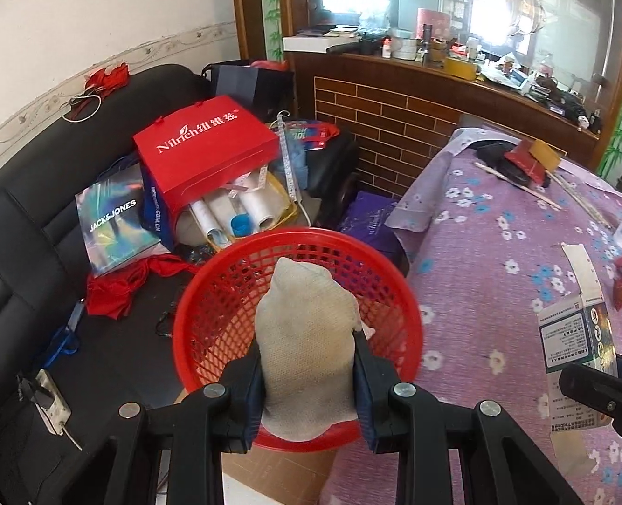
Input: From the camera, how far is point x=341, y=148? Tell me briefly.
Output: Point x=341, y=148 appears at a camera distance of 0.955 metres.
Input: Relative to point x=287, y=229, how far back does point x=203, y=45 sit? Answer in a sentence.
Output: Along the depth axis, point x=203, y=45 lies beyond point x=287, y=229 by 0.778 metres.
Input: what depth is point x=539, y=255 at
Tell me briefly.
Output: The camera depth at point x=539, y=255 is 0.306 metres.
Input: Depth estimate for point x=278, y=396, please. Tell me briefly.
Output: The camera sees point x=278, y=396 at a depth of 0.087 metres.
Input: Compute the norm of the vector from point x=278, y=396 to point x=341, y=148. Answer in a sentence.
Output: Measured in 3D, the distance from point x=278, y=396 to point x=341, y=148 is 0.967 metres.
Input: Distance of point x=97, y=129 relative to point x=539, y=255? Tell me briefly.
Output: Between point x=539, y=255 and point x=97, y=129, the distance is 1.135 metres.
